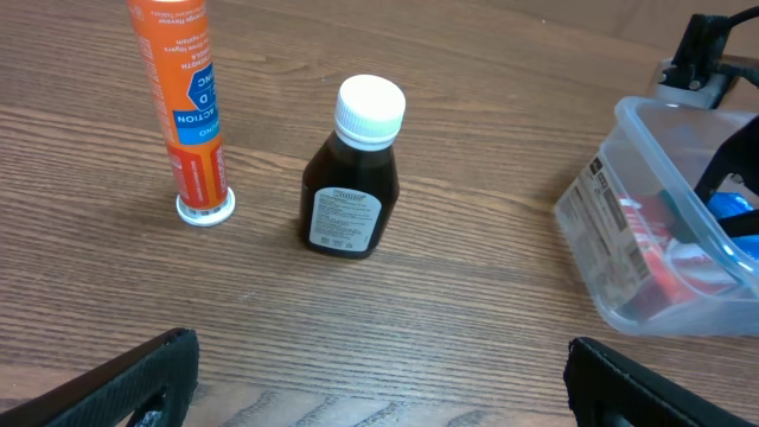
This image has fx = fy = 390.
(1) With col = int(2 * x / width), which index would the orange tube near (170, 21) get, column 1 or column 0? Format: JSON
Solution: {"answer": "column 0"}
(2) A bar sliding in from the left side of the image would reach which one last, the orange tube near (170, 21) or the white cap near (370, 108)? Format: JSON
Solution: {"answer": "the white cap"}
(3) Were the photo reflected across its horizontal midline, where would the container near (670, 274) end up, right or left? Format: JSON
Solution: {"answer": "right"}
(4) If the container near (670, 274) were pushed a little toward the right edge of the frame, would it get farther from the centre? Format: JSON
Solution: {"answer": "yes"}
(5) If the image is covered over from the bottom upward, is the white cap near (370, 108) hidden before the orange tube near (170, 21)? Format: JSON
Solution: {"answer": "yes"}
